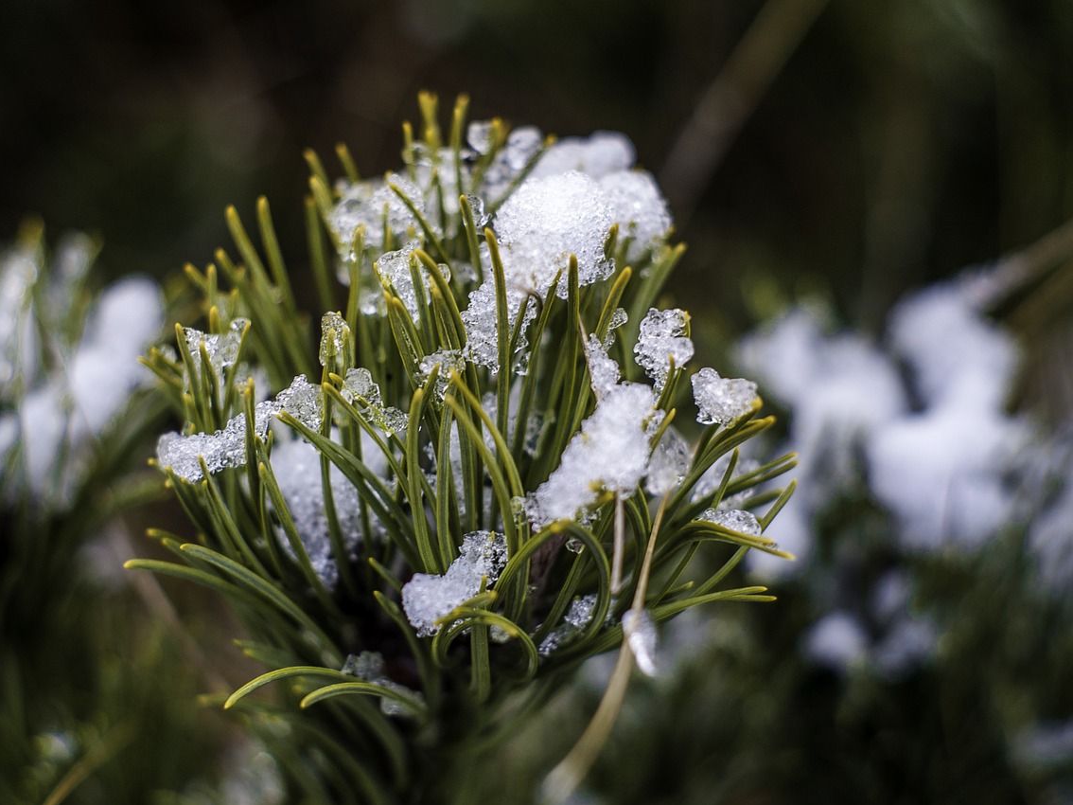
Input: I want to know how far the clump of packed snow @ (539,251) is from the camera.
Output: Looks like 0.139 m.
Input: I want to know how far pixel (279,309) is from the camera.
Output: Looks like 0.158 m.
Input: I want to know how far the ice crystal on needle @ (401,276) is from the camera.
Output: Looks like 0.143 m.
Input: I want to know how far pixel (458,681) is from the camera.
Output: Looks like 0.155 m.
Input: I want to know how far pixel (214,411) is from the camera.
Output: Looks like 0.143 m.
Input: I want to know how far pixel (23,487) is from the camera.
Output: Looks like 0.190 m.
